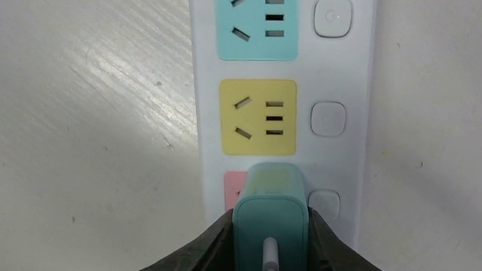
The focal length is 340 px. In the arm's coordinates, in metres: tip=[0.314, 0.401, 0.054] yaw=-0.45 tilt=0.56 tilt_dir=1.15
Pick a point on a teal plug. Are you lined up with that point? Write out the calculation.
Teal plug: at (270, 209)
Going straight down, the gripper lands at: (272, 217)
Gap right in the image ≈ 0.001 m
Gap up in the image ≈ 0.015 m
Image right, in the arm's axes = (cos(yaw), sin(yaw)) = (cos(-0.45), sin(-0.45)) = (0.900, -0.435)
Image up, in the arm's axes = (-sin(yaw), cos(yaw)) = (0.435, 0.900)
Move = gap right × image right + gap up × image up = 0.001 × (0.900, -0.435) + 0.015 × (0.435, 0.900) = (0.007, 0.013) m
Goal = tip + move = (0.314, 0.401) + (0.007, 0.013) = (0.321, 0.414) m
Length of the move = √(0.007² + 0.013²) = 0.015 m
Lined up (within 0.02 m)? 0.015 < 0.02, so yes
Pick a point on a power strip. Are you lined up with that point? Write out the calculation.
Power strip: at (283, 37)
Going straight down, the gripper lands at: (272, 217)
Gap right in the image ≈ 0.004 m
Gap up in the image ≈ 0.074 m
Image right, in the arm's axes = (cos(yaw), sin(yaw)) = (cos(-0.45), sin(-0.45)) = (0.900, -0.435)
Image up, in the arm's axes = (-sin(yaw), cos(yaw)) = (0.435, 0.900)
Move = gap right × image right + gap up × image up = 0.004 × (0.900, -0.435) + 0.074 × (0.435, 0.900) = (0.036, 0.065) m
Goal = tip + move = (0.314, 0.401) + (0.036, 0.065) = (0.350, 0.466) m
Length of the move = √(0.036² + 0.065²) = 0.074 m
Lined up (within 0.02 m)? 0.074 ≥ 0.02, so no
